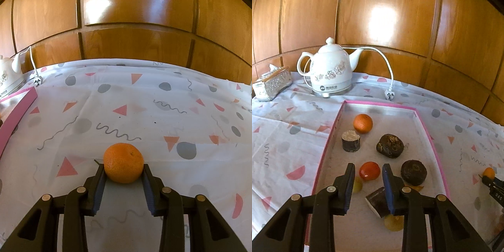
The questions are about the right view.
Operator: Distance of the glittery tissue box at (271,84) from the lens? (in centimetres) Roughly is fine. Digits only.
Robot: 31
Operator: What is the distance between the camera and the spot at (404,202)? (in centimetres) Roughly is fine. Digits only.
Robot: 6
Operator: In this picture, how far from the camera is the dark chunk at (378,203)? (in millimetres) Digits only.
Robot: 112
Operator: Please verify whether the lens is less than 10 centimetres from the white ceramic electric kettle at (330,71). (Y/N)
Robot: N
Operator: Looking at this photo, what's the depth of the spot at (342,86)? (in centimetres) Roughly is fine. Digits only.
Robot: 36
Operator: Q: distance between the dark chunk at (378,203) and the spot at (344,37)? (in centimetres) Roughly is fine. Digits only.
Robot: 54
